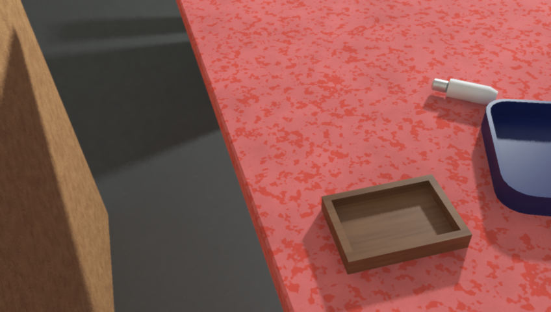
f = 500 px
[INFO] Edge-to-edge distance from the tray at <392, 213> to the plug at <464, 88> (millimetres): 108 mm
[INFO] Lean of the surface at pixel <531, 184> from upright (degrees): 90 deg
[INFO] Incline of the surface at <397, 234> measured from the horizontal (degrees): 0 deg
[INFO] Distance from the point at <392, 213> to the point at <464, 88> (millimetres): 151 mm
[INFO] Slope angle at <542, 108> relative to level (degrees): 90 deg
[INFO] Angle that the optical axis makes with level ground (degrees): 42 deg
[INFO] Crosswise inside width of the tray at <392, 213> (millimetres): 45 mm
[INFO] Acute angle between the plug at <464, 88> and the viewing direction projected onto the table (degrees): 62 deg
